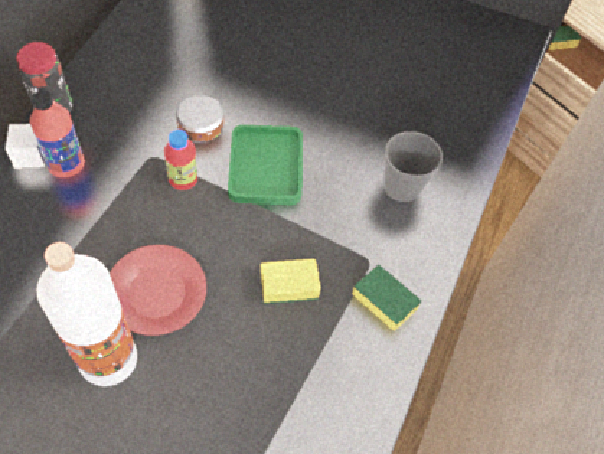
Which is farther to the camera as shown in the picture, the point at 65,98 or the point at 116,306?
the point at 65,98

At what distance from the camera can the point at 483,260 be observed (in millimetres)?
2240

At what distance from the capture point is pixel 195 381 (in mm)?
998

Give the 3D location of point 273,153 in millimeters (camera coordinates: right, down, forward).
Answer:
(-51, -129, 1229)

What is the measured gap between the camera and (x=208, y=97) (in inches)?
49.11

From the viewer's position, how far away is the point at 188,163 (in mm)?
1126

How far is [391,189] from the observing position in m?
1.178

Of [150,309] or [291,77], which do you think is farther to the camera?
[291,77]

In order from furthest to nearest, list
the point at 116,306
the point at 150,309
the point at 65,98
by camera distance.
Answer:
the point at 65,98
the point at 150,309
the point at 116,306

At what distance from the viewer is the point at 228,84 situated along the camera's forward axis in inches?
51.75

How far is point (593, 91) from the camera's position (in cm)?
191.8

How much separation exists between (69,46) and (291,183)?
591 mm

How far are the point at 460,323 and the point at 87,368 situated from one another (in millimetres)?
1422

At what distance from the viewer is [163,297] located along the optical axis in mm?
1062

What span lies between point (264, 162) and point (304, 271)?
245mm

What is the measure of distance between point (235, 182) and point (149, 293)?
0.253 metres

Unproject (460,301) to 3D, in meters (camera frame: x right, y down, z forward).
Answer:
(0.485, 0.231, 2.154)
